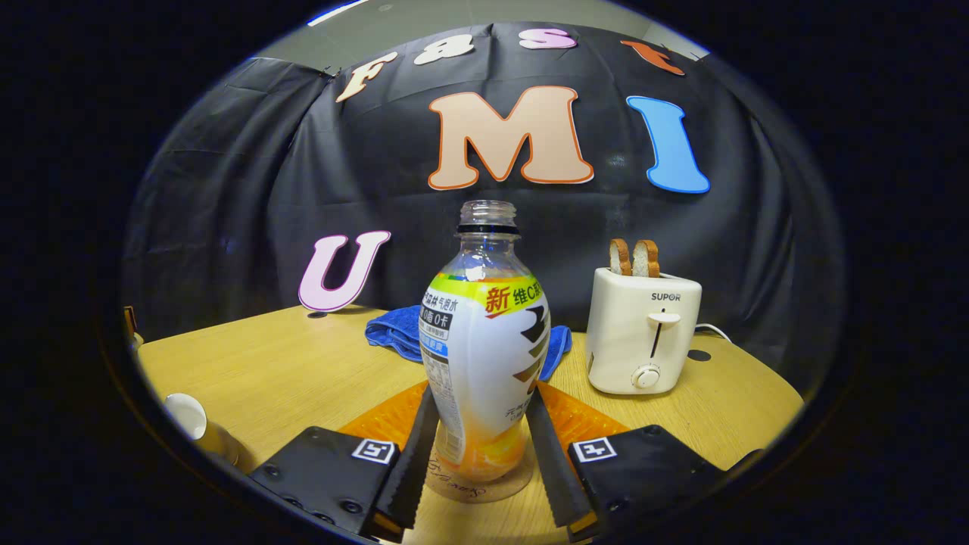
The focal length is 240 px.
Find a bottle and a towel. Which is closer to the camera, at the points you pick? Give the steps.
Bottle: pixel (486, 319), depth ≈ 10.0 cm
Towel: pixel (391, 330), depth ≈ 44.3 cm
Compare the depths: 10.0 < 44.3
Closer: bottle
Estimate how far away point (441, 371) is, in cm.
10.7
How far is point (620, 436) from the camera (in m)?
0.072
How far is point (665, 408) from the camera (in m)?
0.215
